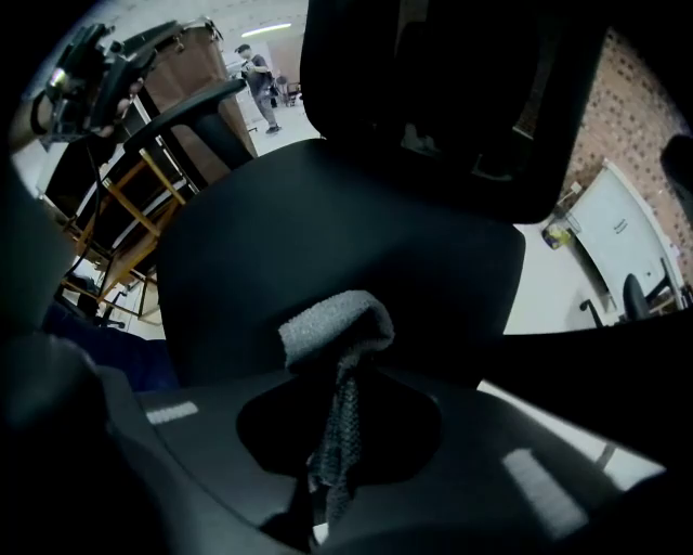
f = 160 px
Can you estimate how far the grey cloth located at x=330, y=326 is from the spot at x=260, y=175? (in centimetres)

roughly 30.4 cm

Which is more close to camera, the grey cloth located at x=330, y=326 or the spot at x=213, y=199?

Should be the grey cloth located at x=330, y=326.

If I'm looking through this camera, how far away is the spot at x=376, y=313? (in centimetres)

I'd estimate 10.8 cm.

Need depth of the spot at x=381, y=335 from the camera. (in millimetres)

109 mm or so.

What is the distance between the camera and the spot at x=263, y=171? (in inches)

Looks like 10.1 in.

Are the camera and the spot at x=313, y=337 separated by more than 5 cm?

yes

